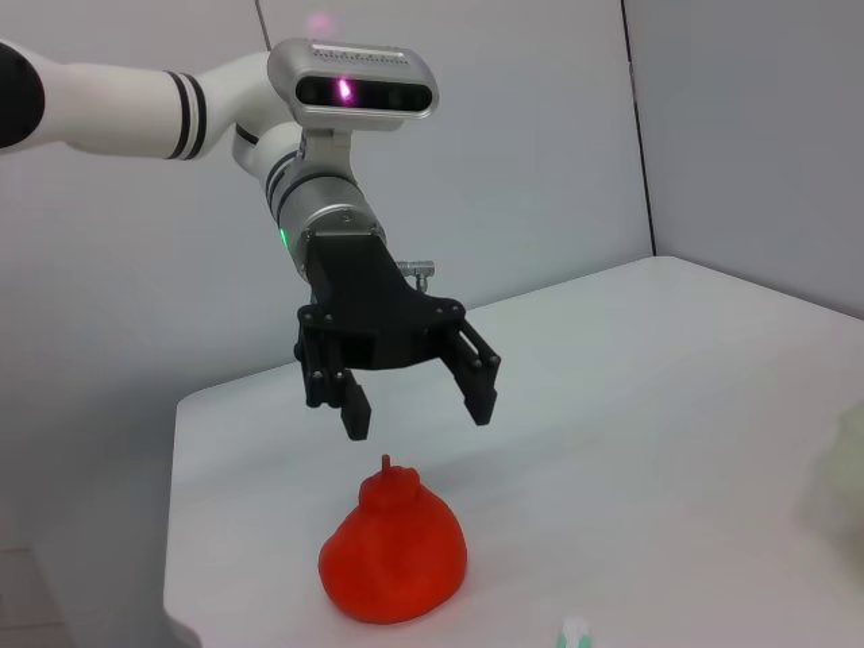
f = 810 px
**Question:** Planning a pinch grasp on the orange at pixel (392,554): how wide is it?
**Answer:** 7.4 cm

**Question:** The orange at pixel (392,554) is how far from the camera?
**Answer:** 44.5 cm

